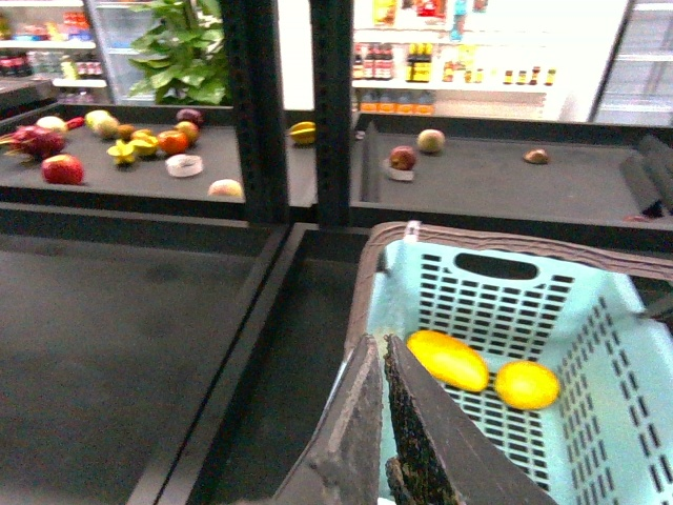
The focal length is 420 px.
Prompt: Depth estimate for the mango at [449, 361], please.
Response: 56.5 cm

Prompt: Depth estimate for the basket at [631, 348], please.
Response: 42.3 cm

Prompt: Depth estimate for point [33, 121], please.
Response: 155.9 cm

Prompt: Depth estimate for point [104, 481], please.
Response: 48.6 cm

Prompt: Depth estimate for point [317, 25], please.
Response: 66.1 cm

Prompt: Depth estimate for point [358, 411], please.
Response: 7.7 cm

